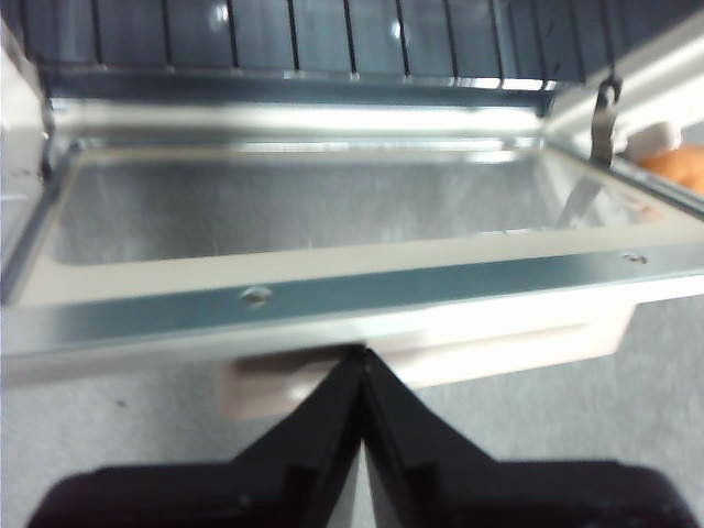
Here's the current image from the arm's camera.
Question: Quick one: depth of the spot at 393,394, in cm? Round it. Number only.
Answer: 10

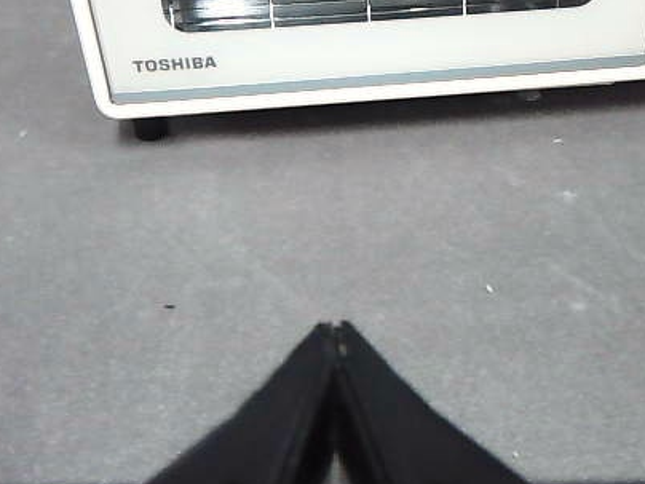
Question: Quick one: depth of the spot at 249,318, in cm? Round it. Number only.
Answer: 30

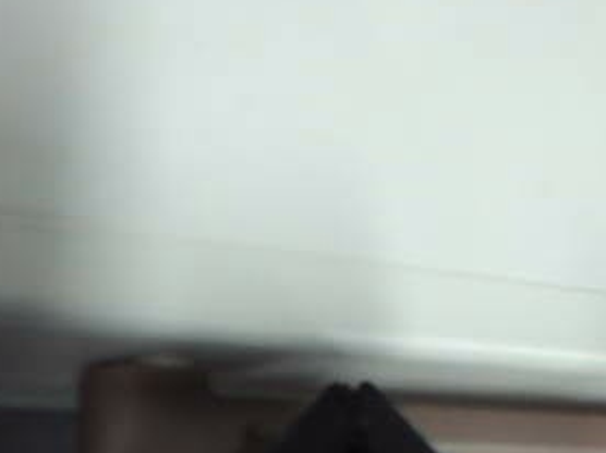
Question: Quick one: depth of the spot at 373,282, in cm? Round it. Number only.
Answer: 14

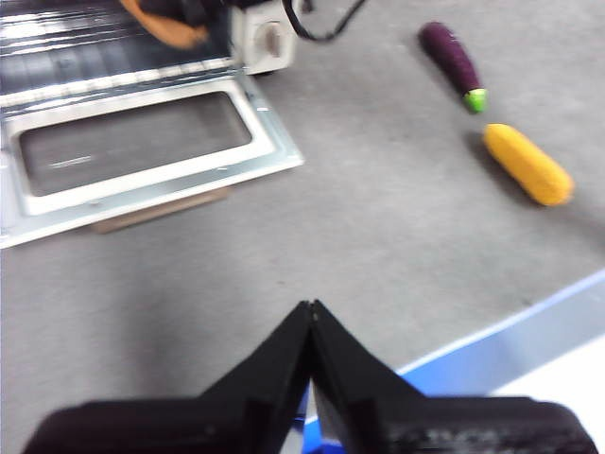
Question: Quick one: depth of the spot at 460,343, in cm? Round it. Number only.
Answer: 44

